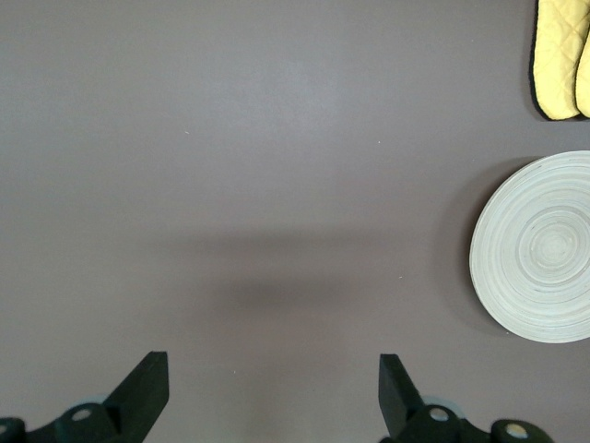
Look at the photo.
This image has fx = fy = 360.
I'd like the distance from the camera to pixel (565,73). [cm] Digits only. 50.0
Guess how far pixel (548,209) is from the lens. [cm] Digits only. 52.8
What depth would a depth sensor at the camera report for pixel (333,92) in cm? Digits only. 51.2
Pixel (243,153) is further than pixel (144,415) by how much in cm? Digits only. 39.6
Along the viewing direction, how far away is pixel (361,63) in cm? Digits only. 50.6
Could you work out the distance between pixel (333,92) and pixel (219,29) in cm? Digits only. 18.0
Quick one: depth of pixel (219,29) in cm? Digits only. 49.3
